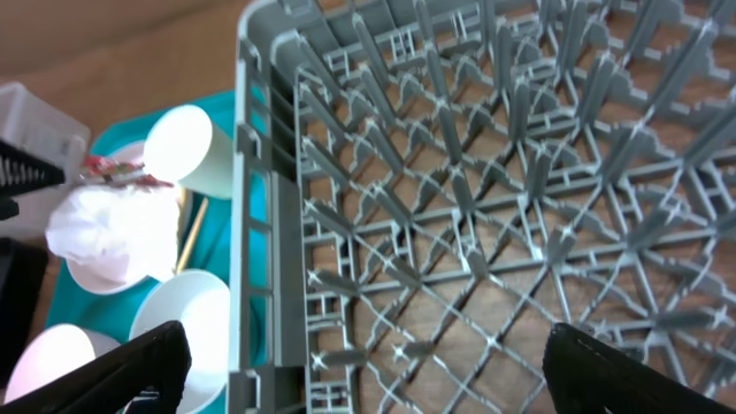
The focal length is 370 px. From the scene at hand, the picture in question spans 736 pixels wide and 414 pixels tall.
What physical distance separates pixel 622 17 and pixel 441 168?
0.210 metres

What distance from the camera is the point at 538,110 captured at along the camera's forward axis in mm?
316

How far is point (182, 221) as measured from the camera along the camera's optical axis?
1.260 ft

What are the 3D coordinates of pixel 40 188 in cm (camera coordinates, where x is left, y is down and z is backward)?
(27.0, -1.4, -30.9)

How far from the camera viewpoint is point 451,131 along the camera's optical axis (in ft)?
0.918

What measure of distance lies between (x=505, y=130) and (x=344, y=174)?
0.145m

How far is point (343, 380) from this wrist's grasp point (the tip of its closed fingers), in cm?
22.9

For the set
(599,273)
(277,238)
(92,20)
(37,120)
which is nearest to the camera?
(599,273)

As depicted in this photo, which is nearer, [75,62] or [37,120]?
[37,120]

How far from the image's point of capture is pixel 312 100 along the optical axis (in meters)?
0.316

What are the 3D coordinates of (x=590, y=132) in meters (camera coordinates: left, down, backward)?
(-0.178, -0.057, -0.293)

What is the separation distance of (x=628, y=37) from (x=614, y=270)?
192 mm

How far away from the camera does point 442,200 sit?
326 mm

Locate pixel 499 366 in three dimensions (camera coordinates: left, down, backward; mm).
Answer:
(-99, 118, -272)

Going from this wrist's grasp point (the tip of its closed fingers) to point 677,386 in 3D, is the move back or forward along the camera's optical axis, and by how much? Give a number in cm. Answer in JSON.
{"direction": "back", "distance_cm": 3.2}

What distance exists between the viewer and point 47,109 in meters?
0.486

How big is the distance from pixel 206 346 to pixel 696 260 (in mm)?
403

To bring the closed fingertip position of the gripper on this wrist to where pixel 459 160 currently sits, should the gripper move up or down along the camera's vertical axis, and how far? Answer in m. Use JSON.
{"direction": "up", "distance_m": 0.074}

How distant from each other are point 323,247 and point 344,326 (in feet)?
0.253

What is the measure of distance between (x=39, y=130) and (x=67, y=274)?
188mm

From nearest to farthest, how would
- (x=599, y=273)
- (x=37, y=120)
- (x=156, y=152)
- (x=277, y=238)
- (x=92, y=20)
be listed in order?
(x=599, y=273) → (x=277, y=238) → (x=156, y=152) → (x=37, y=120) → (x=92, y=20)

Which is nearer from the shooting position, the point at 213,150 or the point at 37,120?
the point at 213,150

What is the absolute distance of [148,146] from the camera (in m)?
0.356

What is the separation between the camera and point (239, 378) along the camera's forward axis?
0.241 meters

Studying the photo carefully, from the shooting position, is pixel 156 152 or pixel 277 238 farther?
pixel 156 152

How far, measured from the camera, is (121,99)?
1.813ft

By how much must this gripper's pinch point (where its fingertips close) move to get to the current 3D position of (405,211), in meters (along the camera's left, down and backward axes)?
(-0.033, -0.030, -0.205)
